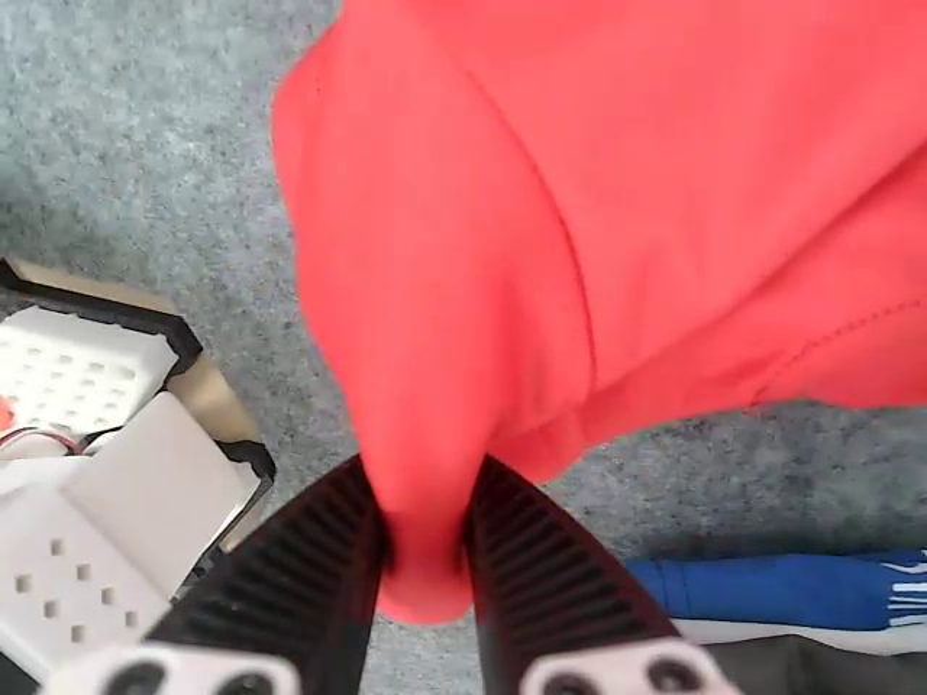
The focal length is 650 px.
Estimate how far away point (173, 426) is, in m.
0.220
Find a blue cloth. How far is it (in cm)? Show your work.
Location: (861, 592)
Endpoints: (776, 557), (778, 623)
Apparent size = √((778 - 776)² + (623 - 557)²) = 66 px
Real size ≈ 1.8 cm
Distance = focal length × real size / apparent size = 650 × 1.8 / 66 = 17.7 cm
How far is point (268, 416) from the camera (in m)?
0.226
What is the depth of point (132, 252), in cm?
20.2
